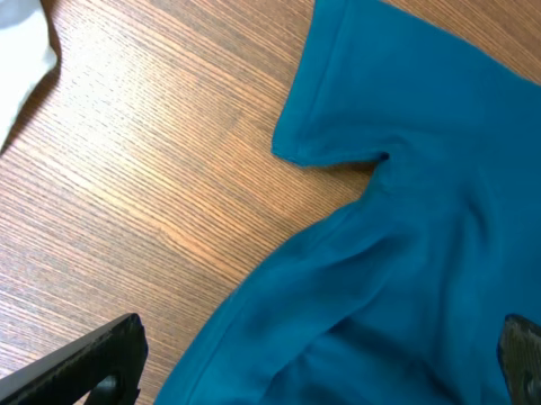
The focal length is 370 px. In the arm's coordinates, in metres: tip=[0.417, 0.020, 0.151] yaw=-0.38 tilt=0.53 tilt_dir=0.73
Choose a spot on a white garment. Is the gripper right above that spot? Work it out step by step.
White garment: at (10, 56)
Spot straight below the gripper: (264, 254)
Error right in the picture: about -0.142 m
Error up in the picture: about 0.113 m
Picture right, in the arm's axes = (cos(yaw), sin(yaw)) = (cos(-0.38), sin(-0.38)) = (0.929, -0.371)
Picture up, in the arm's axes = (-sin(yaw), cos(yaw)) = (0.371, 0.929)
Move = error right * picture right + error up * picture up = -0.142 * (0.929, -0.371) + 0.113 * (0.371, 0.929) = (-0.090, 0.158) m
New position = tip + move = (0.417, 0.020) + (-0.090, 0.158) = (0.327, 0.178) m
Length of the move = sqrt((-0.090)^2 + 0.158^2) = 0.182 m
Lined up (within 0.02 m)? 0.182 >= 0.02, so no
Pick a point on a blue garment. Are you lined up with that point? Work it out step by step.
Blue garment: at (513, 219)
Spot straight below the gripper: (264, 254)
Error right in the picture: about 0.185 m
Error up in the picture: about 0.025 m
Picture right, in the arm's axes = (cos(yaw), sin(yaw)) = (cos(-0.38), sin(-0.38)) = (0.929, -0.371)
Picture up, in the arm's axes = (-sin(yaw), cos(yaw)) = (0.371, 0.929)
Move = error right * picture right + error up * picture up = 0.185 * (0.929, -0.371) + 0.025 * (0.371, 0.929) = (0.181, -0.045) m
New position = tip + move = (0.417, 0.020) + (0.181, -0.045) = (0.598, -0.025) m
Length of the move = sqrt(0.181^2 + (-0.045)^2) = 0.187 m
Lined up (within 0.02 m)? 0.187 >= 0.02, so no
